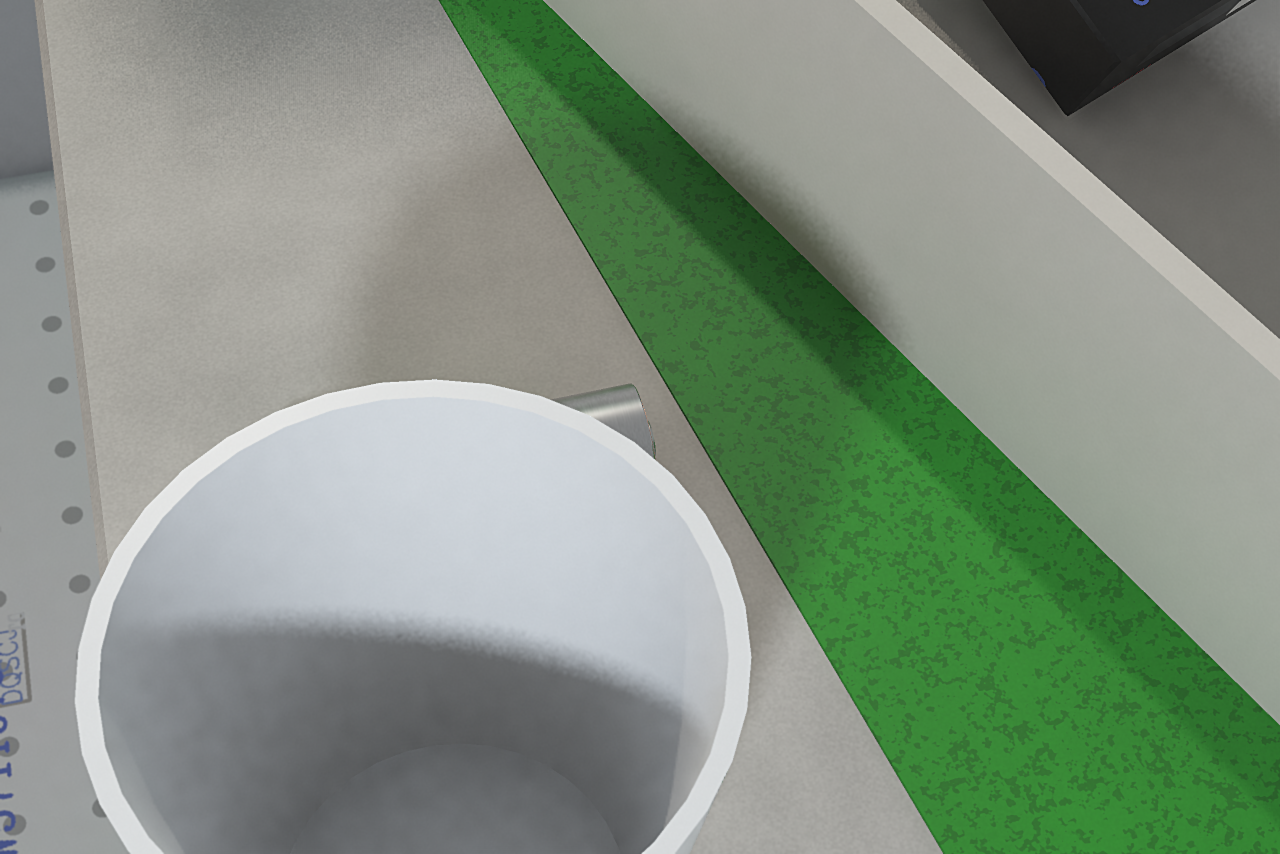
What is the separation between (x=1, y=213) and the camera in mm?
1680

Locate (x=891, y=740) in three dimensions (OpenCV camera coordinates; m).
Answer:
(0.043, 0.053, 0.401)

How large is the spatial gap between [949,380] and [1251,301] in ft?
0.21

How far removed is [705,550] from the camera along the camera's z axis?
322 mm

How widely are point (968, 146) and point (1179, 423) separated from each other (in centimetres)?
5.7

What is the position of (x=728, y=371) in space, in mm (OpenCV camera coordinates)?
(17, -10, 444)

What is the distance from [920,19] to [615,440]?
192 mm

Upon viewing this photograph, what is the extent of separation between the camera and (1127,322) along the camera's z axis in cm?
37.7

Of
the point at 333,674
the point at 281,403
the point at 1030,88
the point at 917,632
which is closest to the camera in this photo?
the point at 333,674

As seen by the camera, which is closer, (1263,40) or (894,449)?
(894,449)

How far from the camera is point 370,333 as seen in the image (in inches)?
17.73

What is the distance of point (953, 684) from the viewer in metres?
0.41

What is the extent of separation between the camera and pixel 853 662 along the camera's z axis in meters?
0.41

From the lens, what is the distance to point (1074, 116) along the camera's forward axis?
477 mm

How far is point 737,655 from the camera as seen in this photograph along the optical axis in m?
0.31

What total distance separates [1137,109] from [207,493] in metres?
0.23

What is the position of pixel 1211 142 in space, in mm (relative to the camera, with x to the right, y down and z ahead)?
(115, -57, 473)

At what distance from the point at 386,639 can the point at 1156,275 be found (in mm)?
133

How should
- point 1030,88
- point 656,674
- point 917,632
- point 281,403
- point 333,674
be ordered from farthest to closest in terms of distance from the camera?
point 1030,88, point 281,403, point 917,632, point 333,674, point 656,674

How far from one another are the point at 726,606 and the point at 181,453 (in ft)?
0.50

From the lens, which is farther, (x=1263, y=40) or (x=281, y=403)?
(x=1263, y=40)

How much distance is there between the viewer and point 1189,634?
41.2cm

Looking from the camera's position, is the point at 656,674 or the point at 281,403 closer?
the point at 656,674
